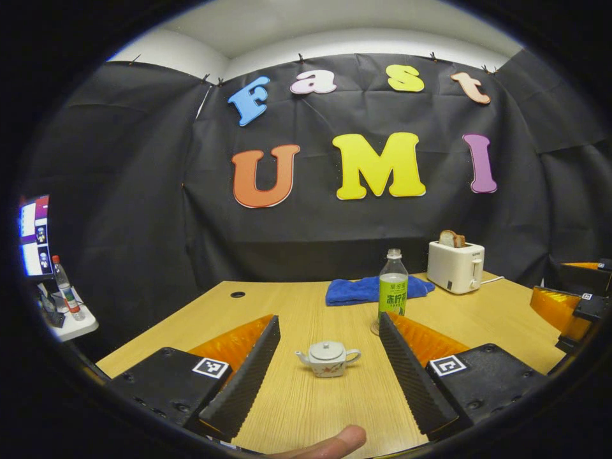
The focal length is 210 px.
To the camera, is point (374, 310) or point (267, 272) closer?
point (374, 310)

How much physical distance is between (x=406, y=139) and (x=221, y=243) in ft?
2.98

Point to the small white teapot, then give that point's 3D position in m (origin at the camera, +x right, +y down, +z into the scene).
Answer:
(328, 357), at (0.027, 0.207, 0.235)

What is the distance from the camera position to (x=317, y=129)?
75.7cm

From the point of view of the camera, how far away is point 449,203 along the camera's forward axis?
61.9 centimetres

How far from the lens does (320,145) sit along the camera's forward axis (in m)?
0.76

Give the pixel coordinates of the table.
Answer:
(303, 395)

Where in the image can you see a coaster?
(375, 331)

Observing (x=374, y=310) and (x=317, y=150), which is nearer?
(x=374, y=310)

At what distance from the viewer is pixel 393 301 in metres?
0.34

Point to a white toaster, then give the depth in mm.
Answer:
(457, 264), 449 mm

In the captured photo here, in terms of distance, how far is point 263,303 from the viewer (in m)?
0.58

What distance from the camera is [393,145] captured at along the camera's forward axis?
0.67 m

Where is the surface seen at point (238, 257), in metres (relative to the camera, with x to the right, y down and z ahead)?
(-0.289, 0.134, 0.822)

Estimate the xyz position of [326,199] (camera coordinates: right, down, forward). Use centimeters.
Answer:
(7.4, -12.9, 75.1)

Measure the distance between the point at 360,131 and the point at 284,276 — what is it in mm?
725

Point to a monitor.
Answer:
(35, 236)

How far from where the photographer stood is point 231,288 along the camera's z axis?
0.72 metres

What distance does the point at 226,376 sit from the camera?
0.06 m

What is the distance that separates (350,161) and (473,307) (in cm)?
69.5

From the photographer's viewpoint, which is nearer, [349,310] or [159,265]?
[349,310]

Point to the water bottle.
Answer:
(393, 287)

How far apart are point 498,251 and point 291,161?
3.177 ft
